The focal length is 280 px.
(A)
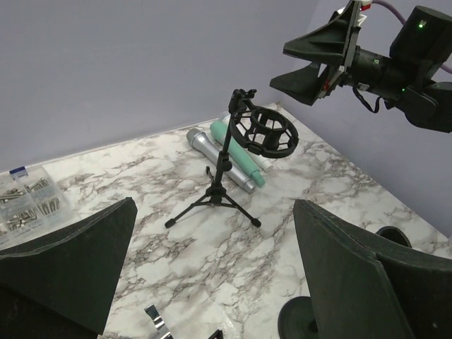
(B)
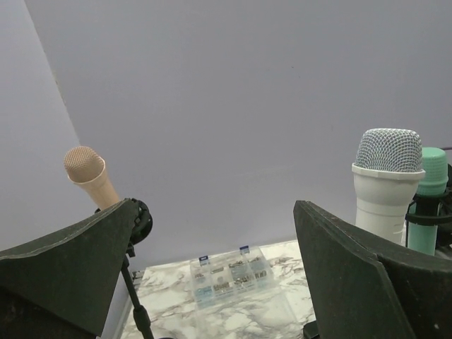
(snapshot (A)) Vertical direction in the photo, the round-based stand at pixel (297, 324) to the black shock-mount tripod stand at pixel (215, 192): up.
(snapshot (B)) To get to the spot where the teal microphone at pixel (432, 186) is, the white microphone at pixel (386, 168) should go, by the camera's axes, 14.6 cm right, 2.0 cm down and 15.0 cm forward.
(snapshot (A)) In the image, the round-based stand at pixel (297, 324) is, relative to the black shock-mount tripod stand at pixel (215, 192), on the right.
